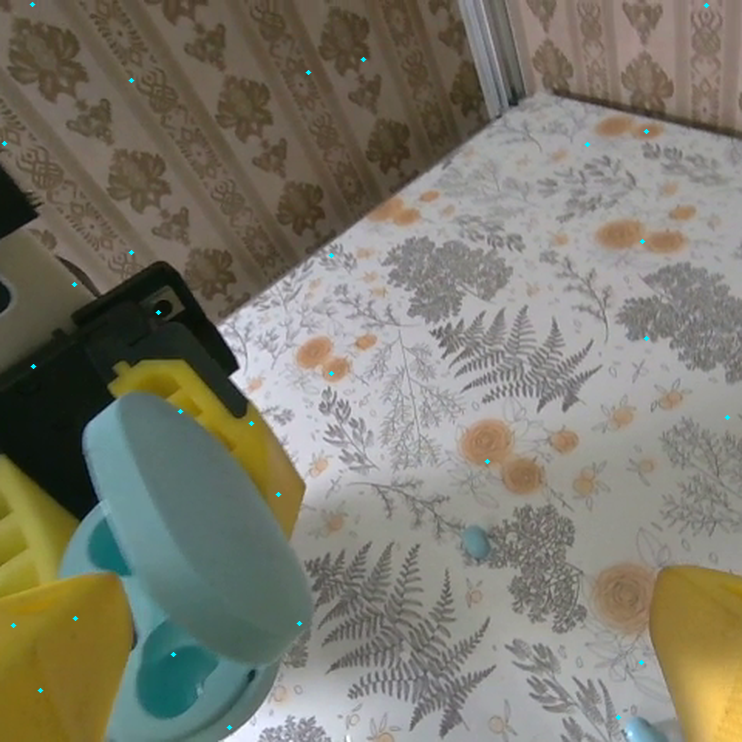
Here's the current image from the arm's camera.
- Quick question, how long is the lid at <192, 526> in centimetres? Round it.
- 5 centimeters
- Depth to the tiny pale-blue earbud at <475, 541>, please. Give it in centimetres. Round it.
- 40 centimeters
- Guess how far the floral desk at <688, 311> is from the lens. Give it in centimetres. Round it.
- 46 centimeters
